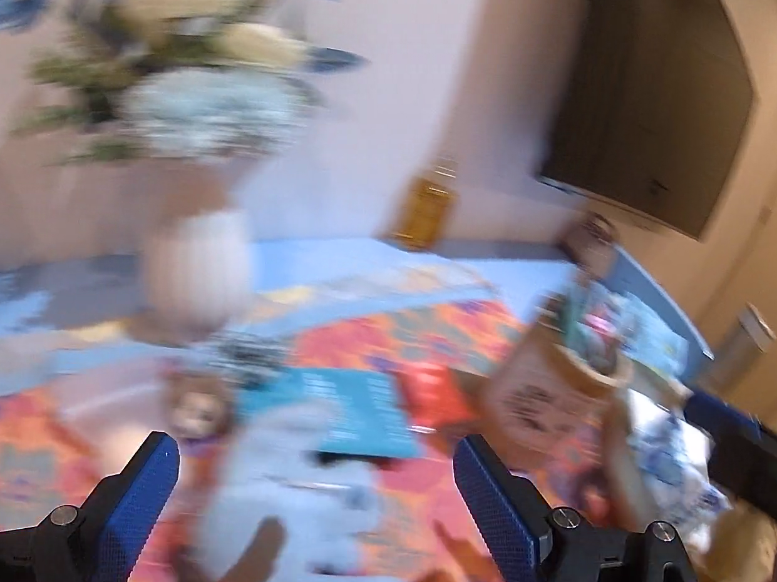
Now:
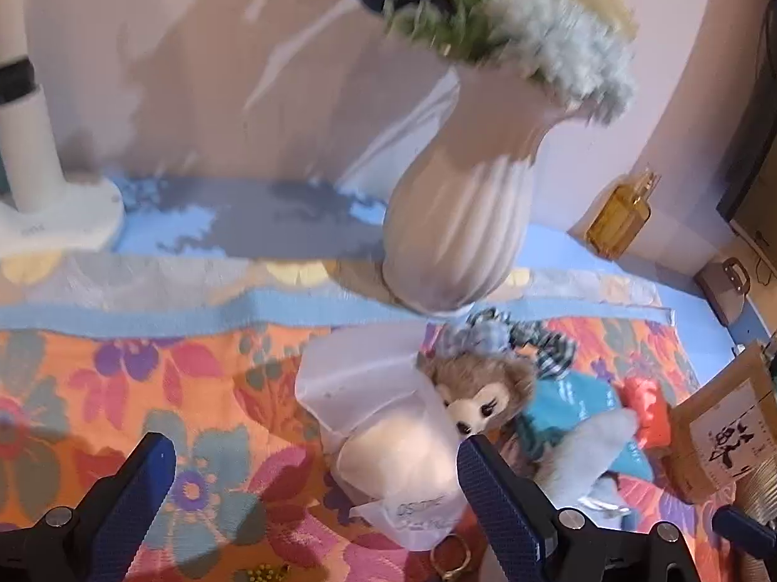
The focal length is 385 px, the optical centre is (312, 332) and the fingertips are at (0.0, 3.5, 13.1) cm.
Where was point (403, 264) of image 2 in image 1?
[164, 313]
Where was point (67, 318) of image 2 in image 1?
out of view
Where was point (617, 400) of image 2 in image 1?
[395, 387]
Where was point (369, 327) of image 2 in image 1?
[115, 365]
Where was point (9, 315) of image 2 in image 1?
out of view
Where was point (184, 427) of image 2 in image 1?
[19, 451]
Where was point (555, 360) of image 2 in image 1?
[270, 366]
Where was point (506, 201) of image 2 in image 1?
[212, 248]
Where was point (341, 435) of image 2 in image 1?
[103, 445]
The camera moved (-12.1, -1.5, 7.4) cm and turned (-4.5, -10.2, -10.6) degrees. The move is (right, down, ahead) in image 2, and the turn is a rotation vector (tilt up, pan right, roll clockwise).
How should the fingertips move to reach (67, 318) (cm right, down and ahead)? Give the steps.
Match in image 1: out of view, so can't triangulate
Depth: about 19.7 cm
Right of the camera: about -14.7 cm
Down from the camera: about -0.8 cm
Offset = (right, down, depth) - fingertips = (-14.7, -0.8, 19.7) - (0.0, 3.5, 13.1) = (-14.7, -4.3, 6.6) cm
Between the fingers? no
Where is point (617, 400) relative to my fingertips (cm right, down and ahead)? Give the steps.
Match in image 1: (395, 387)
Lens distortion: too large to triangulate
Depth: about 22.4 cm
Right of the camera: about 23.5 cm
Down from the camera: about 5.3 cm
Offset = (right, down, depth) - fingertips = (23.5, 5.3, 22.4) - (0.0, 3.5, 13.1) = (23.5, 1.8, 9.3) cm
Between the fingers? no
